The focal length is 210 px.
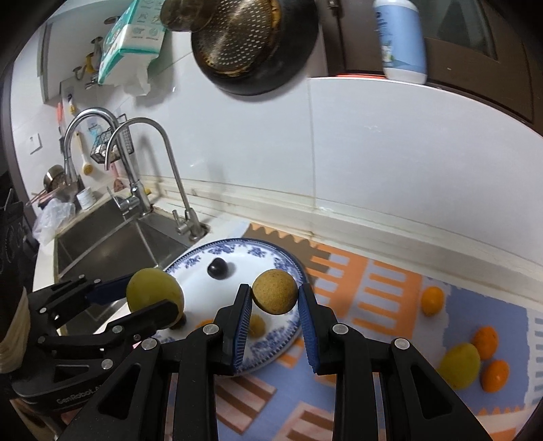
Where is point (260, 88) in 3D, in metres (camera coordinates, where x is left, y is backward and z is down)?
(0.021, -0.247, -0.208)

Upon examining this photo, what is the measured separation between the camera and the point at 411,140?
197 millimetres

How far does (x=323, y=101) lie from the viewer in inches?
9.03

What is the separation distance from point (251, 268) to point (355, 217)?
0.174 meters

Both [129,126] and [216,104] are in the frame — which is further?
[129,126]

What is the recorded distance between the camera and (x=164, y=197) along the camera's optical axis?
58.2cm

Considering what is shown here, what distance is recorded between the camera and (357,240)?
308mm

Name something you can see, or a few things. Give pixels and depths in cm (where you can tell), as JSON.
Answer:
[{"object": "pan", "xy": [255, 44]}, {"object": "steel sink", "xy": [112, 244], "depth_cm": 44.0}, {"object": "patterned mat", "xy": [383, 288], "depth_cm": 24.0}, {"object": "small brown-yellow round fruit", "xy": [274, 290], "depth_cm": 11.2}, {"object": "small yellow fruit", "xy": [256, 325], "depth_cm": 20.2}, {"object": "dark round fruit", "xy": [217, 267], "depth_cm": 27.8}]

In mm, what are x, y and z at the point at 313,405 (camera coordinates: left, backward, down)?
(-35, -143, 159)

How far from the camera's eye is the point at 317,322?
3.28 inches

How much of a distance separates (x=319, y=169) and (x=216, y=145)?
21.5cm

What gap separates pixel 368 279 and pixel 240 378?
0.199 metres

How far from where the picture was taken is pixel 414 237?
0.825 feet

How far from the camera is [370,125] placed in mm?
217

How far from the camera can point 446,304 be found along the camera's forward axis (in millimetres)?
195

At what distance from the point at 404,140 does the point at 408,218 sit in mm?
110

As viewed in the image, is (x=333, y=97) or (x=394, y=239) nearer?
(x=333, y=97)

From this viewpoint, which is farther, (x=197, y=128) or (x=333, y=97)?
(x=197, y=128)
